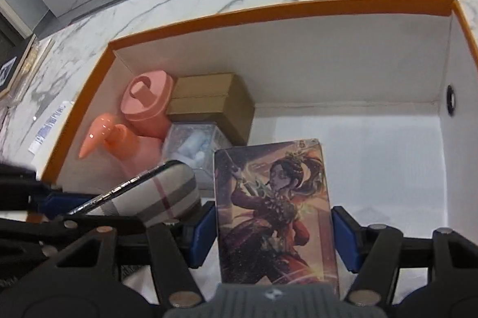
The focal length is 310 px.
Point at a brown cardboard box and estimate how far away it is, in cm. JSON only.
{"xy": [218, 98], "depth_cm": 24.5}
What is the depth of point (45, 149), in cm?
35.3
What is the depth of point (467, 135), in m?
0.167
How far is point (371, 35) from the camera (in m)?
0.202
